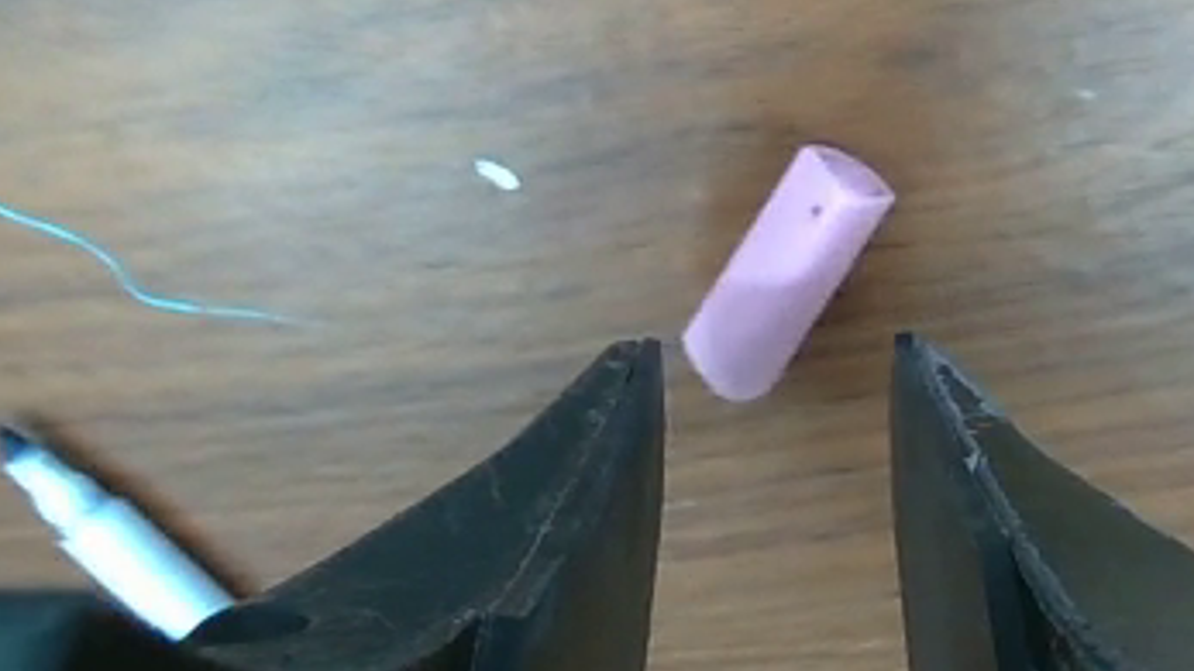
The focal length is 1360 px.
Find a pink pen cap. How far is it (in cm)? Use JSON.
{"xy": [830, 204], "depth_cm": 15.5}
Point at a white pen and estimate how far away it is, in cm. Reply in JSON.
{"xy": [104, 531], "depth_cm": 18.0}
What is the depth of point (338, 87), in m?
0.162
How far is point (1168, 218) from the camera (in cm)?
16.2
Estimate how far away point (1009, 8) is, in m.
0.154
